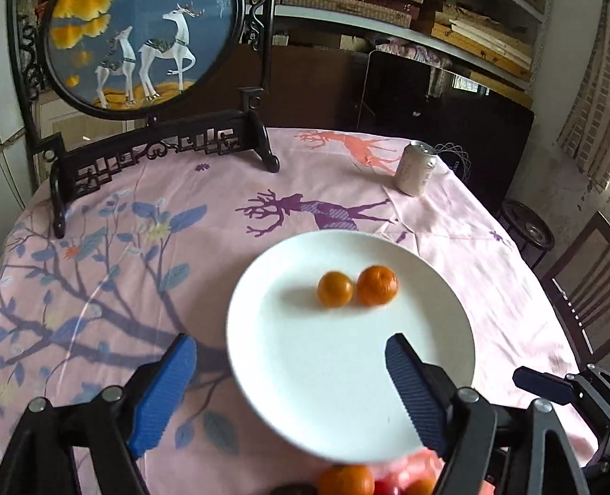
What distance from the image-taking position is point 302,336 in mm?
270

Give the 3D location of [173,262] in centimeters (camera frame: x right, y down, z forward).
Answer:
(-15.4, 1.7, 31.3)

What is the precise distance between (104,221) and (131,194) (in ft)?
0.22

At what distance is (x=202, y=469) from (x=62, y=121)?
137.7 cm

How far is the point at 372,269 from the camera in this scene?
30.1 centimetres

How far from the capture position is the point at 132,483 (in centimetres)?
3.8

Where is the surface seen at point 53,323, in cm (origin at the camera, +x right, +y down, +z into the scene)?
(-28.5, 8.5, 22.6)

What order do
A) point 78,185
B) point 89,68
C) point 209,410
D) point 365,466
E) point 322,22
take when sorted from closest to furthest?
point 365,466 < point 209,410 < point 89,68 < point 78,185 < point 322,22

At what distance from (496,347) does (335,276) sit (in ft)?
0.76

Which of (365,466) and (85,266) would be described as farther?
(85,266)

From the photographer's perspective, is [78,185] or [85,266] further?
[78,185]

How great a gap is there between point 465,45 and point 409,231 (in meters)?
1.12

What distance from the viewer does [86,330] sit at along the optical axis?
0.23 meters

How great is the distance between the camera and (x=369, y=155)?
0.58 m

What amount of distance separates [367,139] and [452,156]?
30.79 inches

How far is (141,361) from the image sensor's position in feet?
0.74

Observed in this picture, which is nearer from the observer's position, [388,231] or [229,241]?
[229,241]

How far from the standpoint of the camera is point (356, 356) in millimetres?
264

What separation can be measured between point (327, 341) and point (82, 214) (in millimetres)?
400

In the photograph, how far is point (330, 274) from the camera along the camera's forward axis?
0.963 feet

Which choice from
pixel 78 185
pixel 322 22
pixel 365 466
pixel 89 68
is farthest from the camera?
pixel 322 22

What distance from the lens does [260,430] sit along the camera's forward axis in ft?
0.67

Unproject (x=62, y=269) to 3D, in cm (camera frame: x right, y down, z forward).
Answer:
(-31.7, 2.5, 28.0)
